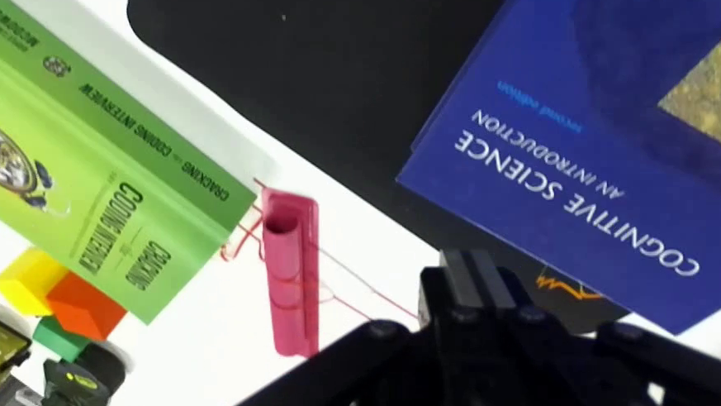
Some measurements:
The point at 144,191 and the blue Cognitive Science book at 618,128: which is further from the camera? the point at 144,191
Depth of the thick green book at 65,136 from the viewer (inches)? 14.4 in
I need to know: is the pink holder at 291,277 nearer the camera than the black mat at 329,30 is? no
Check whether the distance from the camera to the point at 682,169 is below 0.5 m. yes
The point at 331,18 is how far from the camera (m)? 0.303 m
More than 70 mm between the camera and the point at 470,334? yes
